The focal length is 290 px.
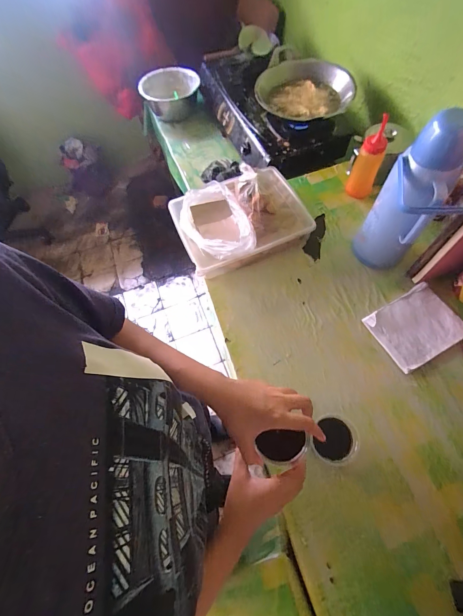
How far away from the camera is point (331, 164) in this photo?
1.033 meters

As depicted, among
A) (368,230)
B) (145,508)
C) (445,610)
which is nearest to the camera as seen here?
(145,508)

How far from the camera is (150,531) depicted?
0.215 meters

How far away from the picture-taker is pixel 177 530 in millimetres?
239

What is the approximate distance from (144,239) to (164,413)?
2081mm

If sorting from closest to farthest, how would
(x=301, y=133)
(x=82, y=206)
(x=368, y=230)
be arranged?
(x=368, y=230)
(x=301, y=133)
(x=82, y=206)

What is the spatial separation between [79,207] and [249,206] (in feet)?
5.923

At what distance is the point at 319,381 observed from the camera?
2.249 ft

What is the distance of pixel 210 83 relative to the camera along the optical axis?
1249 mm

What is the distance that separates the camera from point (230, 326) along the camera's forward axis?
0.764 meters

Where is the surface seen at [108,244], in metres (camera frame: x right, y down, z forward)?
(-0.829, -0.429, 1.959)

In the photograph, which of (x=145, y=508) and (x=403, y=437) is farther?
(x=403, y=437)

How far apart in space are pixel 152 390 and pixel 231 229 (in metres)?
0.610

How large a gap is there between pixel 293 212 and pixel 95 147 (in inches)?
65.89

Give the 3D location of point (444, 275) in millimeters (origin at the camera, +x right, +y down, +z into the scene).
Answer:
(596, -92, 799)

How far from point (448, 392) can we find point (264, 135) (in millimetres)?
985

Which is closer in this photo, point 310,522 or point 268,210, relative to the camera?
point 310,522

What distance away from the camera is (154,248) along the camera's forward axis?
7.058 ft

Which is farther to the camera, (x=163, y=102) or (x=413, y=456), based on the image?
(x=163, y=102)

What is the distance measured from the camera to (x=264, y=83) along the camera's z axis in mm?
1056

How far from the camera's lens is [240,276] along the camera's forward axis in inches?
32.63

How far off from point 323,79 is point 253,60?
1.101 ft

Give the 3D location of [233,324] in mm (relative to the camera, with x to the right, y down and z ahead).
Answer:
(7, 44, 764)
